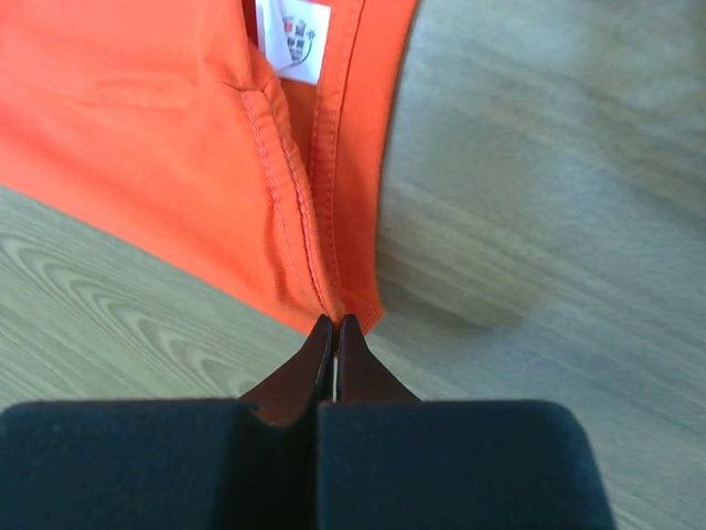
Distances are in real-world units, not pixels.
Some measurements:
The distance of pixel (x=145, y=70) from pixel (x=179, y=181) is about 0.045 meters.
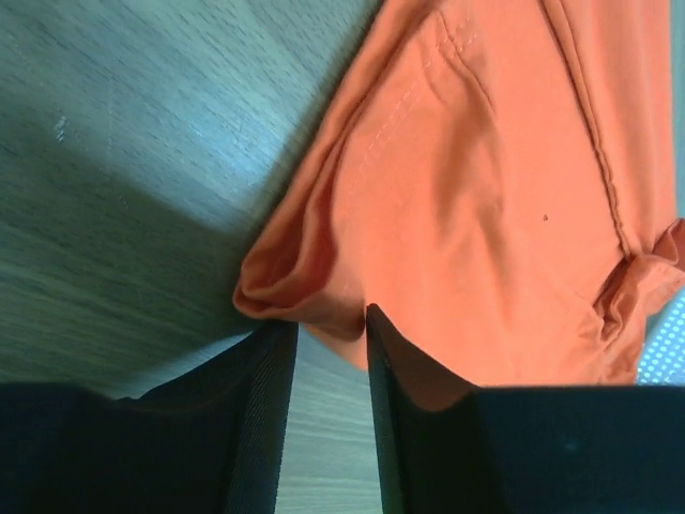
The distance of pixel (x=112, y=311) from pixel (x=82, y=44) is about 0.064 meters.
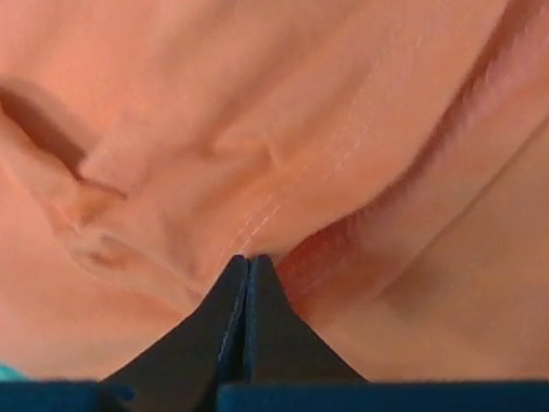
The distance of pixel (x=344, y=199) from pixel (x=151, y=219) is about 0.056 meters.
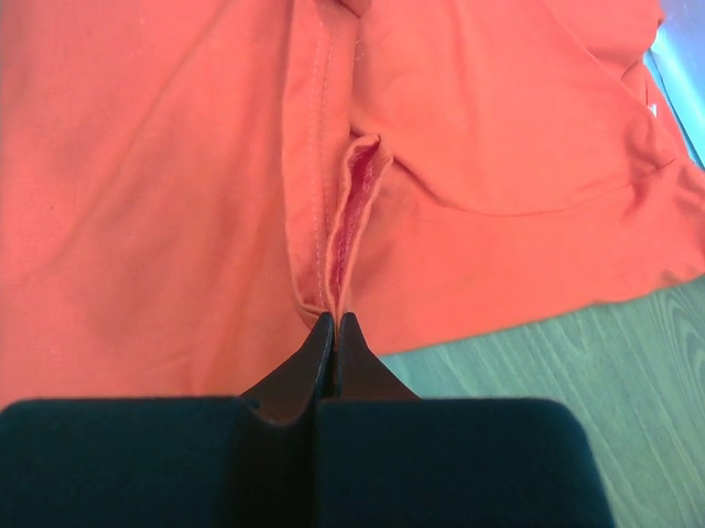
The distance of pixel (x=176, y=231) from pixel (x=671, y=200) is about 0.296 meters.
